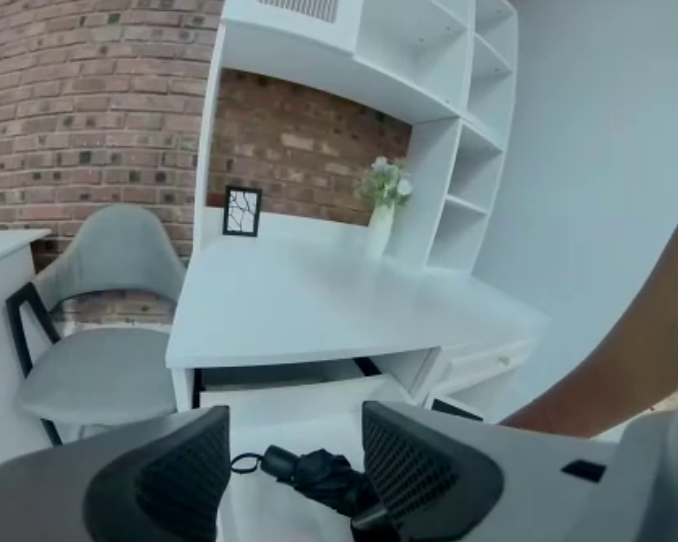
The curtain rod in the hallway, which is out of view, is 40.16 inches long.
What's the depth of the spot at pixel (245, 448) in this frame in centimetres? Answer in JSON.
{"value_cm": 28.5}
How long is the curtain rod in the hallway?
40.16 inches
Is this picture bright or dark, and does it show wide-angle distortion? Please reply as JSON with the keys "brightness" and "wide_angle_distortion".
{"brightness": "bright", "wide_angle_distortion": true}
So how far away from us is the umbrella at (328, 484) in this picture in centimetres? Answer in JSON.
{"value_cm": 24.6}
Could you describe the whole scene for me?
A white desk with built-in shelves stands against a brick wall, with a vase of flowers and a small black frame on top. A grey chair sits to the left, and a person's arm reaches in from the right. In the foreground, the two dark jaws of a gripper are by a folded black umbrella at an open drawer.
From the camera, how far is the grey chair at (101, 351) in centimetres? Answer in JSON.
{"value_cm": 44.8}
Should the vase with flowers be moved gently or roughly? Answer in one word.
Gently
